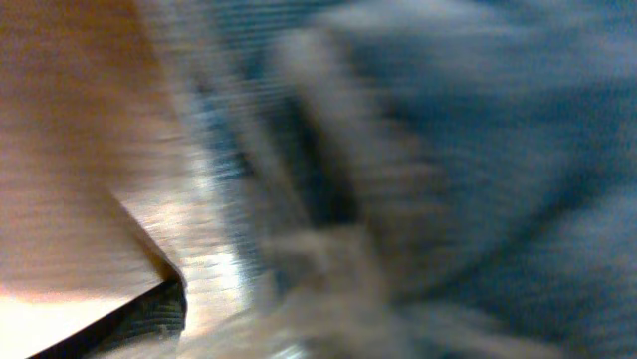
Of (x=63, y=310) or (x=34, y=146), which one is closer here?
(x=34, y=146)

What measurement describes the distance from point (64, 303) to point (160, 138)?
5.7cm

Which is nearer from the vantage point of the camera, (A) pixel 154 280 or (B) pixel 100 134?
(B) pixel 100 134

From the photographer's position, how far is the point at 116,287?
0.287 ft

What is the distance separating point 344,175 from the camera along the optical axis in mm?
89

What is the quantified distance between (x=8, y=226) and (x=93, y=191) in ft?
0.060

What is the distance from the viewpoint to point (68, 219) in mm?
71

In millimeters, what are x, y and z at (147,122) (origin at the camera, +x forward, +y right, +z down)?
(64, -35, -11)

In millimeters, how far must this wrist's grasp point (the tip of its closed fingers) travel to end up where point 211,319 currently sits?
40

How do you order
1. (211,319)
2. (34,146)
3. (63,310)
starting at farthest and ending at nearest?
(211,319)
(63,310)
(34,146)

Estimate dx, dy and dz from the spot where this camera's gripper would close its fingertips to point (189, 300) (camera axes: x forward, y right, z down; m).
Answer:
(0.005, -0.040, 0.004)

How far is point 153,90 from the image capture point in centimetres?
6.1

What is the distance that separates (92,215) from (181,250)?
0.023 m

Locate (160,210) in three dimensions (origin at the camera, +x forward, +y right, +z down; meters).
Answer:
(0.077, -0.039, 0.007)

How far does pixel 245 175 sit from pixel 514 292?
3.84 inches

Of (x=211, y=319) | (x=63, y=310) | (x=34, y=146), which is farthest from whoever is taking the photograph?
(x=211, y=319)

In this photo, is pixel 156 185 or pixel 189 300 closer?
pixel 156 185

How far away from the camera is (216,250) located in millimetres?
92

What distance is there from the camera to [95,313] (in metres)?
0.090

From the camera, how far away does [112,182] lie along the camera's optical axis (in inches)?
2.73

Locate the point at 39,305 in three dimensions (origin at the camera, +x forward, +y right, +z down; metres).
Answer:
(0.082, -0.072, 0.032)

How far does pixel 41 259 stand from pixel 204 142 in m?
0.048

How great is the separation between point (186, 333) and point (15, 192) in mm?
69

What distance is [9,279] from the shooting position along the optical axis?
0.075 m

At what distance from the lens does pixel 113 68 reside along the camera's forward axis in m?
0.057
